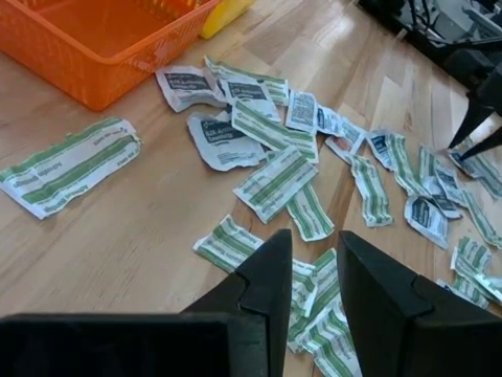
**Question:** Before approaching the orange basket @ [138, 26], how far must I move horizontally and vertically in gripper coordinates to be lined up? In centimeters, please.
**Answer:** left 14.1 / up 9.1

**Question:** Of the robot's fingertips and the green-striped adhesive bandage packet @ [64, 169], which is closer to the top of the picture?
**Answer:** the green-striped adhesive bandage packet @ [64, 169]

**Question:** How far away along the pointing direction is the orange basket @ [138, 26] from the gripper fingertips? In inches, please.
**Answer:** 9.3

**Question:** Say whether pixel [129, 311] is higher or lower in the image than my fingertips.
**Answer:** lower

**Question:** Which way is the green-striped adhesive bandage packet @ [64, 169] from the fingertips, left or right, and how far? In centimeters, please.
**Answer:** left 14.2

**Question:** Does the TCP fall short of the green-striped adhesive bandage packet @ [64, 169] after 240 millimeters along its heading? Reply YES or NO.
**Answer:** NO

